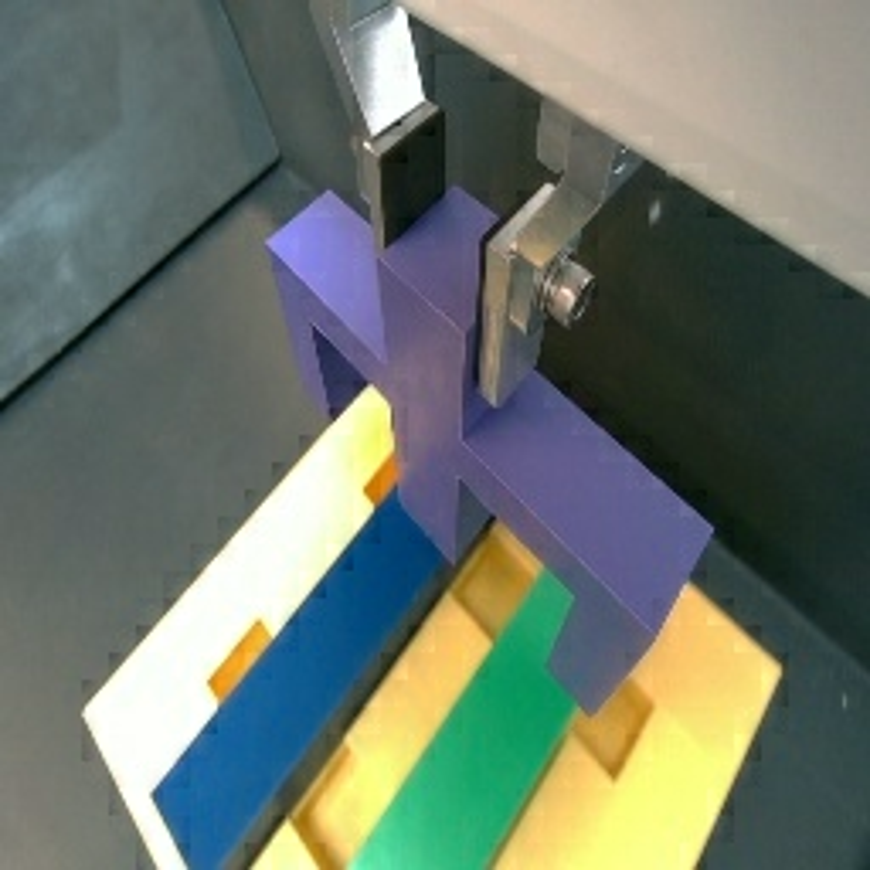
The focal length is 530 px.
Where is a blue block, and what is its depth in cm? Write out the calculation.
Position in the image: (232, 783)
Opposite edges: (263, 658), (338, 716)
Apparent span = sqrt((338 - 263)**2 + (716 - 658)**2) = 95 px
Real span ~ 3.8 cm
Distance from the camera = focal length * real span / apparent span = 530 * 3.8 / 95 = 21.2 cm
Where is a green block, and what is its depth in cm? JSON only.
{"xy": [467, 793], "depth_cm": 20.1}
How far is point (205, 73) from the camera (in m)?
0.451
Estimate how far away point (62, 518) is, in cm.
35.3
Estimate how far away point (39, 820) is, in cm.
28.2
